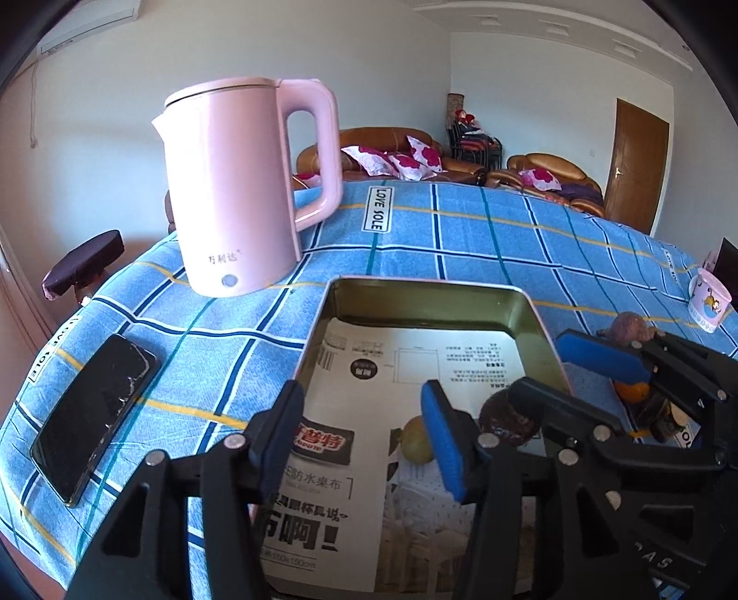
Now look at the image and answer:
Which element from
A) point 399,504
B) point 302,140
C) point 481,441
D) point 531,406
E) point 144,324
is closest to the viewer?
point 481,441

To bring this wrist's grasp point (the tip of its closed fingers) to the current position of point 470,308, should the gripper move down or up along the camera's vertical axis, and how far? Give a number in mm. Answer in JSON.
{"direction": "up", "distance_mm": 41}

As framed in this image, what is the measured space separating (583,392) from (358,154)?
234.4 cm

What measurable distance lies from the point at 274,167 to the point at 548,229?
377mm

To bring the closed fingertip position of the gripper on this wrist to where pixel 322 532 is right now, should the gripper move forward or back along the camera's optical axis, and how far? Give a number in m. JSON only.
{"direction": "back", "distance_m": 0.024}

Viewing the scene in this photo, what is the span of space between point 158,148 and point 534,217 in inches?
85.61

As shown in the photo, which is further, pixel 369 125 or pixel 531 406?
pixel 369 125

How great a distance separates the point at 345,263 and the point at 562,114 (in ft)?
14.396

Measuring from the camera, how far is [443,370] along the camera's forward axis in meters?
0.192

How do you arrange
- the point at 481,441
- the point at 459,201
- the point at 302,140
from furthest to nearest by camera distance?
1. the point at 302,140
2. the point at 459,201
3. the point at 481,441

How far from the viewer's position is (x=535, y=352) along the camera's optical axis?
166 millimetres

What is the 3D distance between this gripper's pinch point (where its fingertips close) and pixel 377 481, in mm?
54

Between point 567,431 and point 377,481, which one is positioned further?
point 377,481

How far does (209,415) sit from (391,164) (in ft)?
7.909

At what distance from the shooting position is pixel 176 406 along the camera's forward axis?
162 mm

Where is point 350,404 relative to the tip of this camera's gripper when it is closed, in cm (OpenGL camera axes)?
(-0.6, -2.1, -4.0)

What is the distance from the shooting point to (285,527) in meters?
0.103

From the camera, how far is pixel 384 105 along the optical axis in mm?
2570

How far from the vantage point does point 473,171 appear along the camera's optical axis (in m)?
2.821

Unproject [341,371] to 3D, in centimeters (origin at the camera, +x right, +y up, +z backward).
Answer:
(-1.4, -3.8, -19.0)

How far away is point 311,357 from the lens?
0.161m

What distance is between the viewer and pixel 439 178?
2.412 m

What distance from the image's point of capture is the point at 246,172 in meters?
0.217

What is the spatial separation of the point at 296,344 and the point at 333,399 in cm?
6.1

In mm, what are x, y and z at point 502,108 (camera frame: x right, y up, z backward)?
(2071, 3037, -2916)

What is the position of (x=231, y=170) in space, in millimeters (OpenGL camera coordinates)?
(-116, 130, -208)

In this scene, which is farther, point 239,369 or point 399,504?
point 239,369
